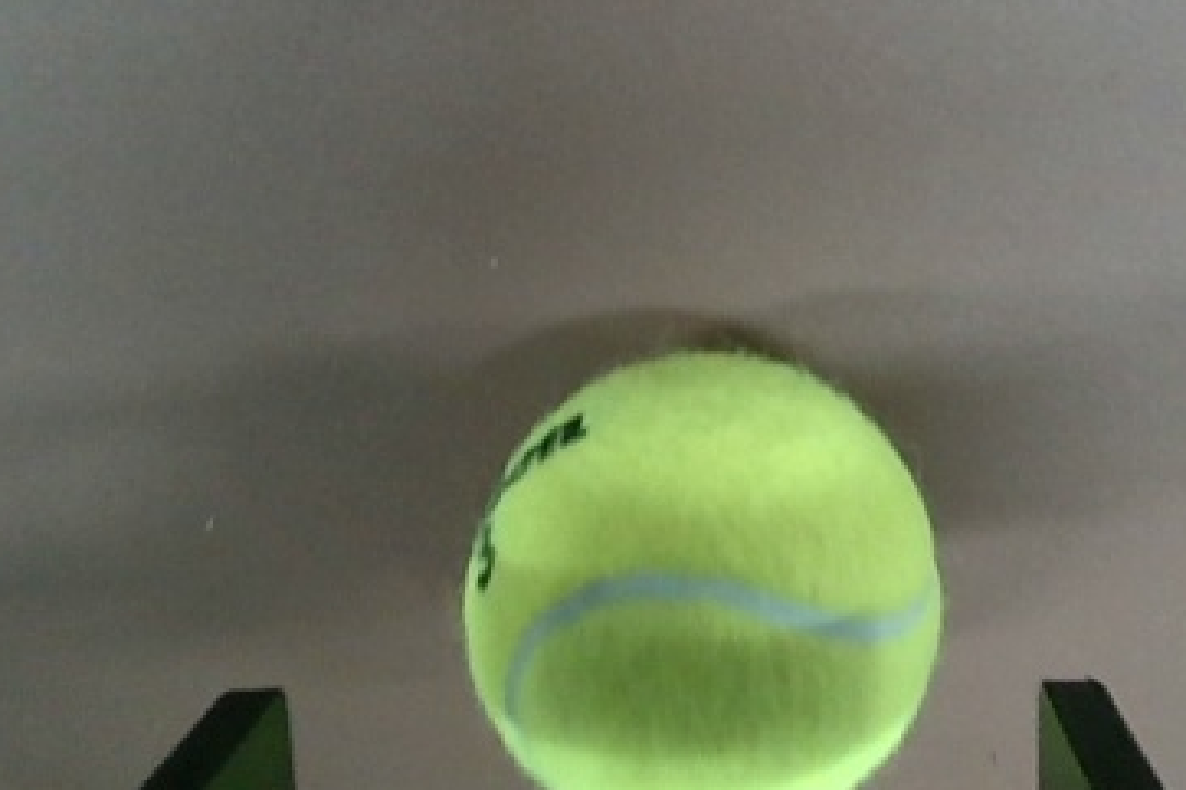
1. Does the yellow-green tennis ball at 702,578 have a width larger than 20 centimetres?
No.
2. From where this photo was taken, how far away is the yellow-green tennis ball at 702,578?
Roughly 156 millimetres.
